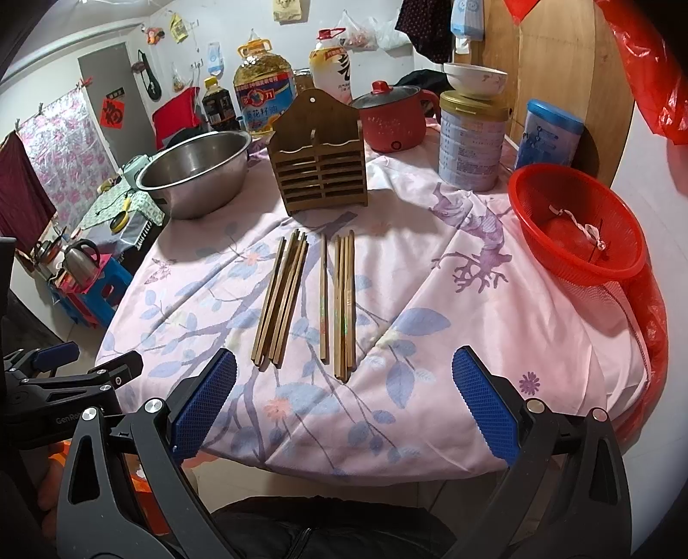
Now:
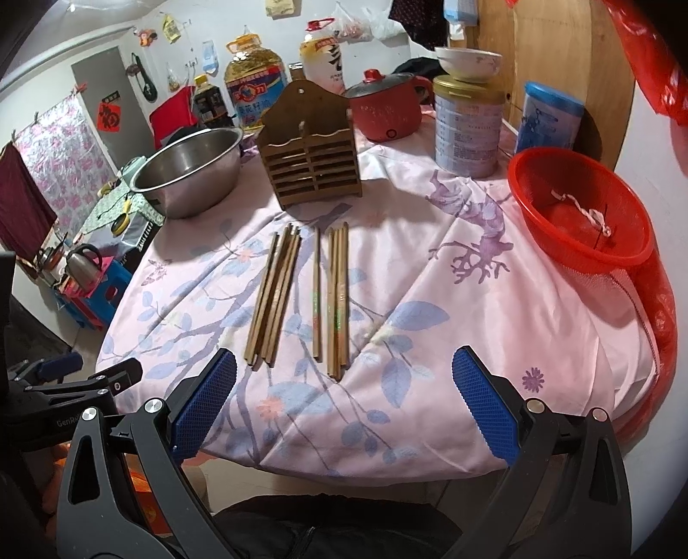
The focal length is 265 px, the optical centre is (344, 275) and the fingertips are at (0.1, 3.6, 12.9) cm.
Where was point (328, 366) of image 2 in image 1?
[335, 368]
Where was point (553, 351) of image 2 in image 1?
[548, 356]
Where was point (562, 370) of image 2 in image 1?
[557, 374]
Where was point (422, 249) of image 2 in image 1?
[425, 259]
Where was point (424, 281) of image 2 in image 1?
[427, 289]
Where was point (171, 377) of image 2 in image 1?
[176, 376]
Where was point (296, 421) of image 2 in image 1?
[304, 421]
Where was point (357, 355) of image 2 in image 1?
[363, 358]
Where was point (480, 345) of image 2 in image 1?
[479, 349]
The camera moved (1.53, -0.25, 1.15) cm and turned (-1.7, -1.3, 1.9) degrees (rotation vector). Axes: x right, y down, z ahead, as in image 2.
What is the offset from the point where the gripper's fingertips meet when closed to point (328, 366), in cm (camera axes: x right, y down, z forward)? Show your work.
In image 1: (335, 368)
Lens distortion: small
Corrected for the turn = (335, 368) rotated by (1.7, 1.3, -1.9) degrees = (344, 359)
Parallax in x = 344 - 328 = 16 px
Pixels from centre = 344 - 344 = 0 px
Depth = (focal length × move right - pixels from centre × move ahead) / parallax = (265 × 1.53 - 0 × 1.15) / 16 = (405.45 - 0) / 16 = 405.45 / 16 = 25.3 cm
Right of the camera ≈ -1.6 cm
Down from the camera ≈ 9.1 cm
Offset = (right, down, depth) - fingertips = (-1.6, 9.1, 25.3) - (0.1, 3.6, 12.9) = (-1.7, 5.5, 12.4) cm
Would closing now pinch that exact spot? no
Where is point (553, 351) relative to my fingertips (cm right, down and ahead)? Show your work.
In image 1: (548, 356)
Lens distortion: too large to triangulate
Depth ≈ 20.7 cm
Right of the camera ≈ 22.0 cm
Down from the camera ≈ 8.0 cm
Offset = (right, down, depth) - fingertips = (22.0, 8.0, 20.7) - (0.1, 3.6, 12.9) = (21.9, 4.4, 7.8) cm
Would closing now pinch that exact spot? no
